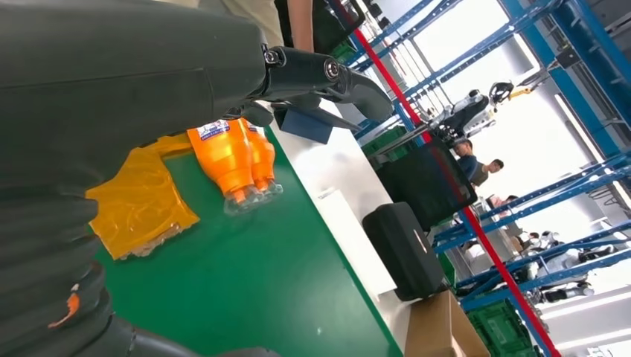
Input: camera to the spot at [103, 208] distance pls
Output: Approximately 34.9 centimeters
